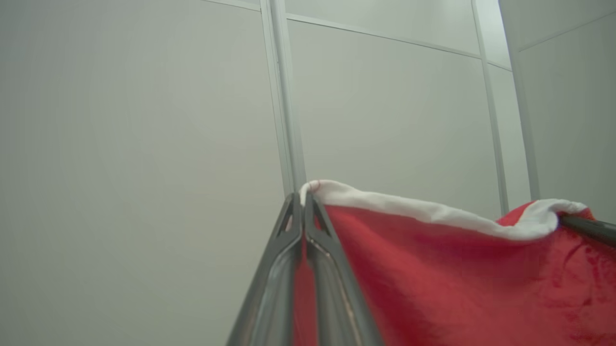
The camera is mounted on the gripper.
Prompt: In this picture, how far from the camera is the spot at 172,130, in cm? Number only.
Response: 50.3

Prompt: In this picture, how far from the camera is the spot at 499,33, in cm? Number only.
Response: 115.7

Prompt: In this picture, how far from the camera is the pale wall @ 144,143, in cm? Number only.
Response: 47.7

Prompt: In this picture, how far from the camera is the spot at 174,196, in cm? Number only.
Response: 49.5

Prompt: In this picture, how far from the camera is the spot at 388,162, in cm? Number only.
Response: 78.5

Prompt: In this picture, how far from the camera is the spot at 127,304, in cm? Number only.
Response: 44.1

